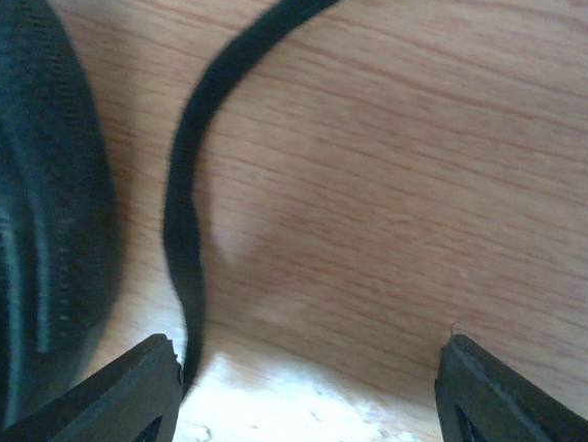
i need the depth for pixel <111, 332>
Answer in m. Depth: 0.115 m.
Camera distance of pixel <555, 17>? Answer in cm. Close to 8.4 cm.
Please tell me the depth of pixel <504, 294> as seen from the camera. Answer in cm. Looks like 9.4 cm.
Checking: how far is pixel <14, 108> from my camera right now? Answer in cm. It's about 7.7 cm away.
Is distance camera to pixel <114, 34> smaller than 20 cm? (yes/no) yes
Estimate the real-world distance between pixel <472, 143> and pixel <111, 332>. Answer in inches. Best guess: 4.2 in.
